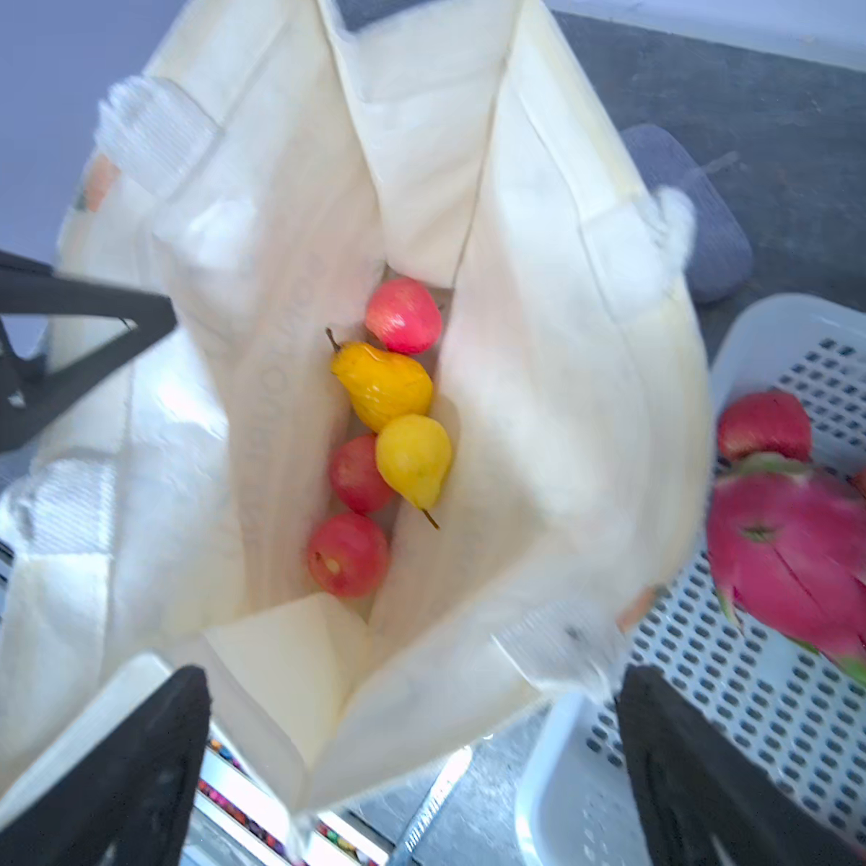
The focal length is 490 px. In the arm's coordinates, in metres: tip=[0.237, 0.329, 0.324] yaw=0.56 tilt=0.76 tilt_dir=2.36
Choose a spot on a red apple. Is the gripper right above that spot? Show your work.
Red apple: pixel (346, 551)
Going straight down, the gripper lands at: (490, 591)
Gap right in the picture: about -0.101 m
Gap up in the picture: about 0.029 m
Picture right, in the arm's axes = (cos(yaw), sin(yaw)) = (cos(0.56), sin(0.56)) = (0.847, 0.531)
Picture up, in the arm's axes = (-sin(yaw), cos(yaw)) = (-0.531, 0.847)
Move = gap right * picture right + gap up * picture up = -0.101 * (0.847, 0.531) + 0.029 * (-0.531, 0.847) = (-0.101, -0.029) m
Target = tip + move = (0.237, 0.329) + (-0.101, -0.029) = (0.136, 0.300) m
Length of the move = sqrt((-0.101)^2 + (-0.029)^2) = 0.105 m
Lined up (within 0.02 m)? 0.105 >= 0.02, so no
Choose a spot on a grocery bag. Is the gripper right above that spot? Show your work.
Grocery bag: pixel (312, 157)
Going straight down, the gripper lands at: (490, 591)
Gap right in the picture: about -0.075 m
Gap up in the picture: about 0.222 m
Picture right, in the arm's axes = (cos(yaw), sin(yaw)) = (cos(0.56), sin(0.56)) = (0.847, 0.531)
Picture up, in the arm's axes = (-sin(yaw), cos(yaw)) = (-0.531, 0.847)
Move = gap right * picture right + gap up * picture up = -0.075 * (0.847, 0.531) + 0.222 * (-0.531, 0.847) = (-0.181, 0.148) m
Target = tip + move = (0.237, 0.329) + (-0.181, 0.148) = (0.056, 0.477) m
Length of the move = sqrt((-0.181)^2 + 0.148^2) = 0.234 m
Lined up (within 0.02 m)? 0.234 >= 0.02, so no
